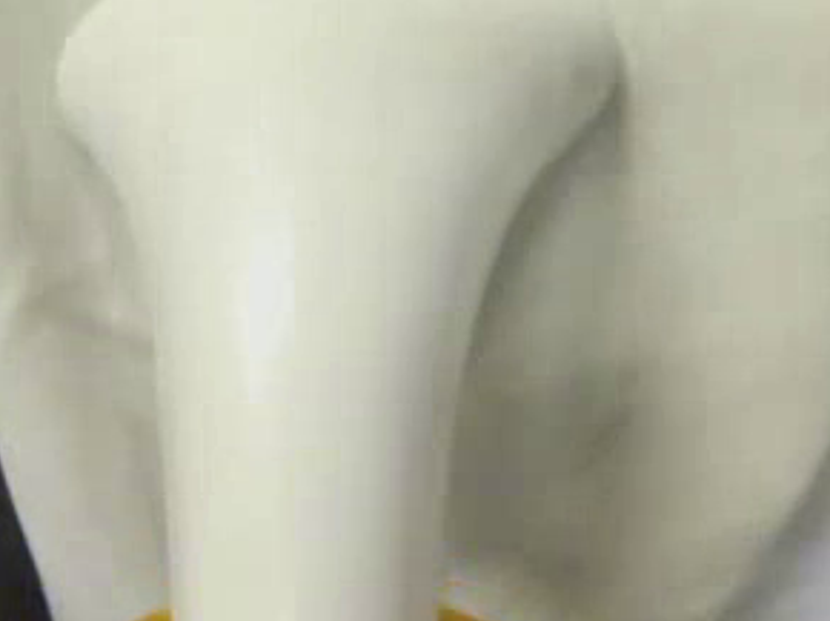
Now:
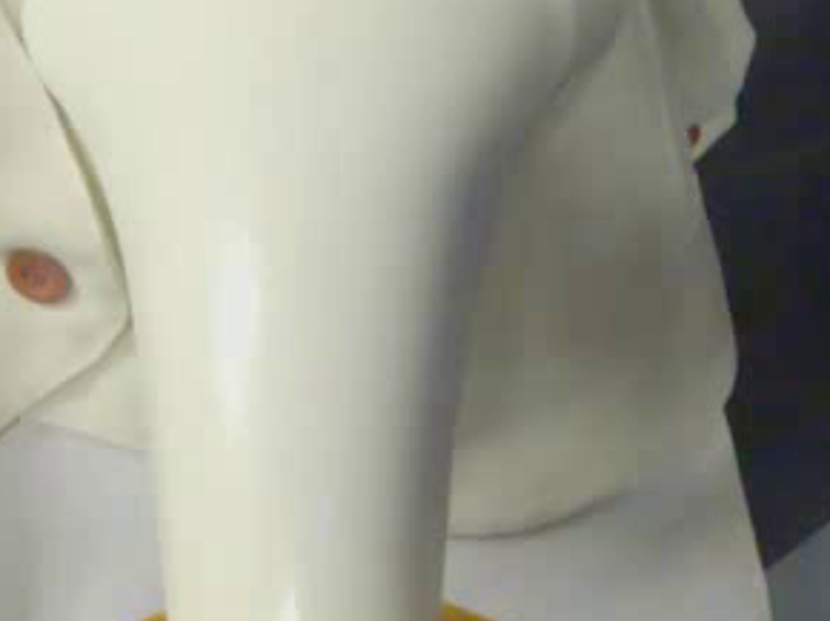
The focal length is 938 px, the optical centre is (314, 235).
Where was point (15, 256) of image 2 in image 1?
out of view
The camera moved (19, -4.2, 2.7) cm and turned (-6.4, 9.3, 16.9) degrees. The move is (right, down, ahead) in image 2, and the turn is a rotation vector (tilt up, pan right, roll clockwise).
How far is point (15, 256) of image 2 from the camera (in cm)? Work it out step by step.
In image 1: out of view, so can't triangulate
Depth ≈ 19.2 cm
